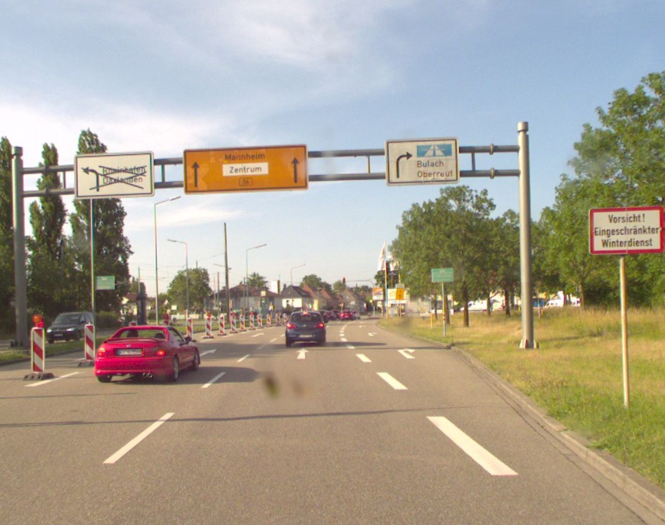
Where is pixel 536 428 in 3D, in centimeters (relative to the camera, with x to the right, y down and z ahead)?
(258, 211, 783)

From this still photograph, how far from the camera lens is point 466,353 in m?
19.0

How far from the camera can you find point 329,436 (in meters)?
7.20

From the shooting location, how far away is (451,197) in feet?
138

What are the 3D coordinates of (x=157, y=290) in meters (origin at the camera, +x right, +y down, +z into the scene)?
(-11.27, 1.78, 37.83)

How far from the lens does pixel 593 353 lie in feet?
54.4

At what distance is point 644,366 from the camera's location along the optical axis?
13.1 m

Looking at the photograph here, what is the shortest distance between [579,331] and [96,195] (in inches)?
757

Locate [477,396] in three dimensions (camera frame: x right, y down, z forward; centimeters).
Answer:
(245, 229, 1046)

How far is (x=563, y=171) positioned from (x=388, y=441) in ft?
84.7

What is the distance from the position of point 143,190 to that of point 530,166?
13.0 meters

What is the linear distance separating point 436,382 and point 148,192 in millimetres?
12505

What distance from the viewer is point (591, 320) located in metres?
27.9

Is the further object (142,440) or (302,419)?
(302,419)

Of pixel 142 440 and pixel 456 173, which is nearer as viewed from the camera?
pixel 142 440

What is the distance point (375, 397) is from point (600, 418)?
12.5 ft

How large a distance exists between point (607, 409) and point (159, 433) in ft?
18.3

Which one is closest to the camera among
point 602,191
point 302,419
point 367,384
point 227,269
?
point 302,419

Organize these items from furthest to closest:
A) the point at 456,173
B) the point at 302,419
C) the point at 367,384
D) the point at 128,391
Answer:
1. the point at 456,173
2. the point at 367,384
3. the point at 128,391
4. the point at 302,419

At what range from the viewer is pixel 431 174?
20.6 meters

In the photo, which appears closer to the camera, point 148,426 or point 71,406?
point 148,426

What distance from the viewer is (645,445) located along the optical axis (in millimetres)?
6106

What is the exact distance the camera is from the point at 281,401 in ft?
32.2
